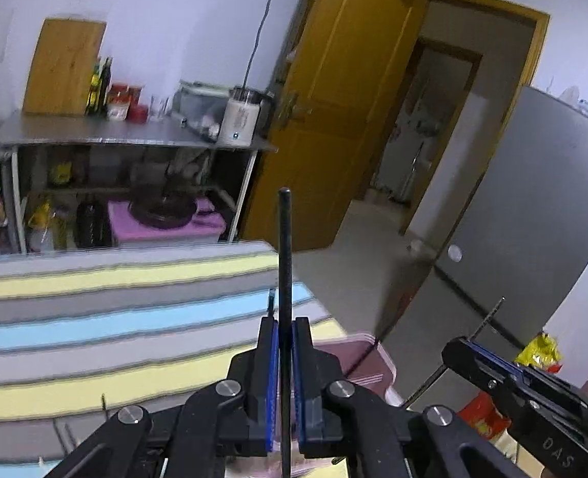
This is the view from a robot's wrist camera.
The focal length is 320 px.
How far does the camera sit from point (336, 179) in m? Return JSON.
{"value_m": 1.94}
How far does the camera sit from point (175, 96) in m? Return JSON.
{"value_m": 1.36}
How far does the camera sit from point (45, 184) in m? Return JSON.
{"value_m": 1.08}
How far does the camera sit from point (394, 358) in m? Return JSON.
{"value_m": 1.27}
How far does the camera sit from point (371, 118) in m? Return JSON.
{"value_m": 1.80}
